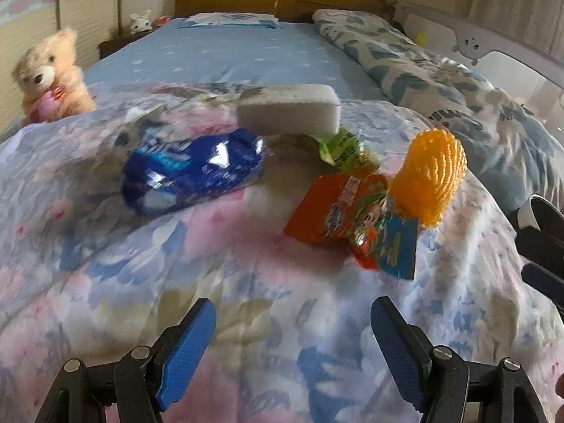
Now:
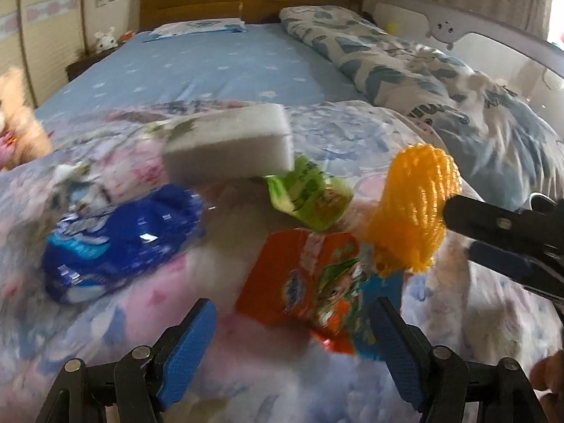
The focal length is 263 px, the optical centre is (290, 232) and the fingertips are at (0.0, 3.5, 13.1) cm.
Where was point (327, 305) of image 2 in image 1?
[362, 227]
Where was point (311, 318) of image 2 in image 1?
[349, 237]
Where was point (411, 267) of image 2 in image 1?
[423, 222]
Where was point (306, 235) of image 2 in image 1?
[347, 177]
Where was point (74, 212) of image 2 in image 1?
[153, 140]
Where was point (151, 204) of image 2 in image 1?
[226, 139]
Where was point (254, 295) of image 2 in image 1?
[301, 222]
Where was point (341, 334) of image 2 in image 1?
[369, 257]
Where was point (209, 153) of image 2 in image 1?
[277, 110]
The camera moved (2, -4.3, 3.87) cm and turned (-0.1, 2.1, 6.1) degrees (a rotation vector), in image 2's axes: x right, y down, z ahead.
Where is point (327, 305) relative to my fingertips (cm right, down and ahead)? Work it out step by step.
In image 1: (362, 227)
Lens distortion: small
With the camera's turn undone = (362, 227) rotated by (0.1, -2.1, -6.1) degrees = (351, 220)
Disparity in y = 220 - 305 = -85 px
Pixels from centre = 220 - 232 = -12 px
Depth = (focal length × move down - pixels from centre × move ahead) / disparity = (263 × (-4.3) - (-12) × 3.87) / (-85) = (-1130.9 - (-46.44)) / (-85) = -1084.46 / (-85) = 12.8 cm
Right of the camera = (x - centre x) × depth / focal length = (327 - 290) × 12.8 / 263 = 1.8 cm
Down from the camera = (y - centre y) × depth / focal length = (305 - 232) × 12.8 / 263 = 3.6 cm
From the fingertips = (right, down, depth) - fingertips = (1.8, 3.6, 12.8) - (0.0, 3.5, 13.1) = (1.8, 0.1, -0.3) cm
Between the fingers? yes
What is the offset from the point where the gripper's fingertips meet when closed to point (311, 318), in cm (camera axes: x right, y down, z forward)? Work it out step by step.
In image 1: (349, 237)
Lens distortion: small
With the camera's turn undone = (349, 237) rotated by (0.1, -2.1, -6.1) degrees = (339, 231)
Disparity in y = 231 - 318 = -87 px
Pixels from centre = 231 - 232 = -1 px
Depth = (focal length × move down - pixels from centre × move ahead) / disparity = (263 × (-4.3) - (-1) × 3.87) / (-87) = (-1130.9 - (-3.87)) / (-87) = -1127.03 / (-87) = 13.0 cm
Right of the camera ≈ 1.0 cm
Down from the camera ≈ 4.4 cm
From the fingertips = (right, down, depth) - fingertips = (1.0, 4.4, 13.0) - (0.0, 3.5, 13.1) = (1.0, 0.9, -0.1) cm
Between the fingers? yes
